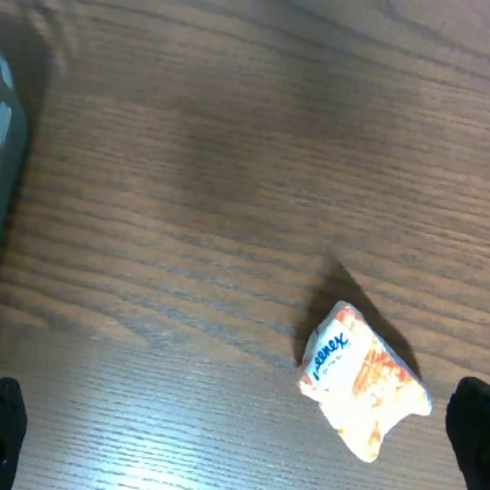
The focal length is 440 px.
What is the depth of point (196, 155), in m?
0.267
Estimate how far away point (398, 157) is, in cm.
26.9
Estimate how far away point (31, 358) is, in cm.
25.4
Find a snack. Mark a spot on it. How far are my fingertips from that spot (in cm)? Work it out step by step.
Where the fingertips would meet: at (230, 402), depth ≈ 9.5 cm
Snack: at (365, 388), depth ≈ 21.5 cm
Forward = object depth - fingertip depth = 21.5 - 9.5 = 12.0 cm
Right of the fingertips ≈ 6.4 cm
Down from the fingertips ≈ 3.6 cm
Total distance = √(forward² + right² + down²) = √(12.0² + 6.4² + 3.6²) = 14.1 cm
